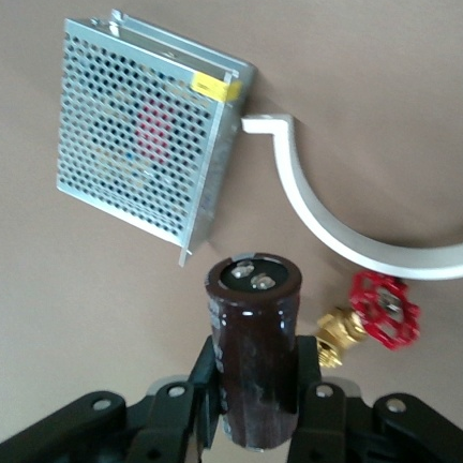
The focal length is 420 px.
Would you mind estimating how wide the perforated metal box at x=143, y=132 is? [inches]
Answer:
That'd be about 4.0 in.
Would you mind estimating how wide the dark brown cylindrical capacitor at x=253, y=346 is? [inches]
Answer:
That'd be about 1.0 in.
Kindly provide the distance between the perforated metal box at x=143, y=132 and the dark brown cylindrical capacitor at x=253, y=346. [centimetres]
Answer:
Close to 16.4 cm.
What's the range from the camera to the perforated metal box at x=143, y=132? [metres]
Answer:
I'd say 0.238 m.
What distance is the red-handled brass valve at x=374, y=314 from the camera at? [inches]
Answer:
It's 9.4 in away.
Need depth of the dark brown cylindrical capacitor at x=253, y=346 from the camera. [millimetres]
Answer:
Depth: 119 mm.
